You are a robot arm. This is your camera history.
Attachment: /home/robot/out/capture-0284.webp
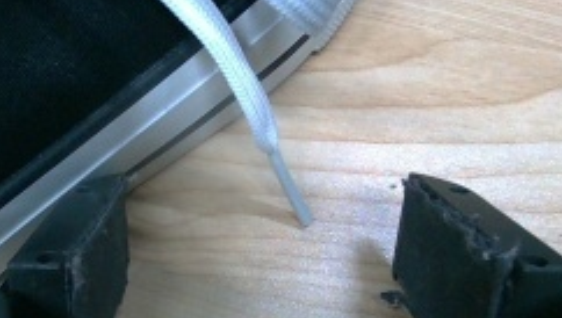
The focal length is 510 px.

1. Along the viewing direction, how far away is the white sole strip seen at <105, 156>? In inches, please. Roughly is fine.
4 inches
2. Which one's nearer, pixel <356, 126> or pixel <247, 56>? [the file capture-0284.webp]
pixel <247, 56>
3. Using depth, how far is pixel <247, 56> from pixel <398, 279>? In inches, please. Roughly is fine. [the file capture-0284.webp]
2 inches
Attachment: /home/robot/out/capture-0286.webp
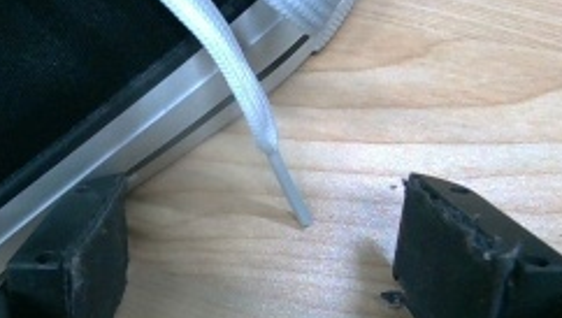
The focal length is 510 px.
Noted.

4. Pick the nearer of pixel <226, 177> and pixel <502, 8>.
pixel <226, 177>
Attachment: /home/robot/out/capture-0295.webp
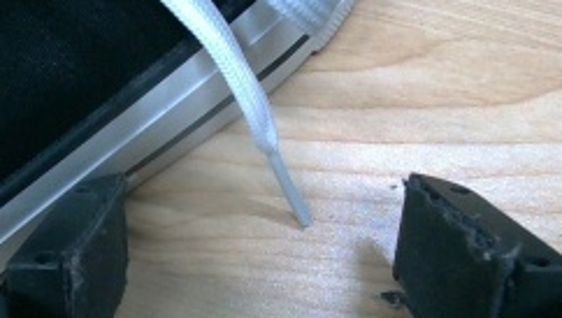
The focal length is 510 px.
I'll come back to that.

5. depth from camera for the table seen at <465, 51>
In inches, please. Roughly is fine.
6 inches
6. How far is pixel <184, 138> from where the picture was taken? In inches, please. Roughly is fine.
5 inches
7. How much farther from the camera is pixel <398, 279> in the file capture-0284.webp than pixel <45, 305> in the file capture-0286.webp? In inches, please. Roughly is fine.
2 inches
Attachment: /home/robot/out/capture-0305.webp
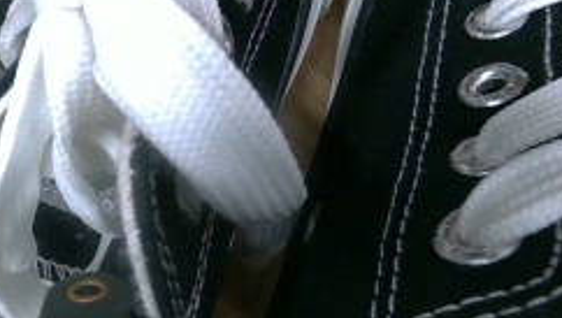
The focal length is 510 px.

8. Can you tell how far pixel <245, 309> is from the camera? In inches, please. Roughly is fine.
5 inches
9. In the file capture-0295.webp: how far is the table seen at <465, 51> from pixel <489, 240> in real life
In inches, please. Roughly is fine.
4 inches
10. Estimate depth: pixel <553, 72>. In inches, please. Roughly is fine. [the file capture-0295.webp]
6 inches
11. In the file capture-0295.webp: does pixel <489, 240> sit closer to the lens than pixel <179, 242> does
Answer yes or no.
yes
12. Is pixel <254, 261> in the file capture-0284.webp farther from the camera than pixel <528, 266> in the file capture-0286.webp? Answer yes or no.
yes
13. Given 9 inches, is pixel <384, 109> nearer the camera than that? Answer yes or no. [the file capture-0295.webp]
yes
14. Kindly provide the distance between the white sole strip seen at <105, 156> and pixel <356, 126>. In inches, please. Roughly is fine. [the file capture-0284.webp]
3 inches
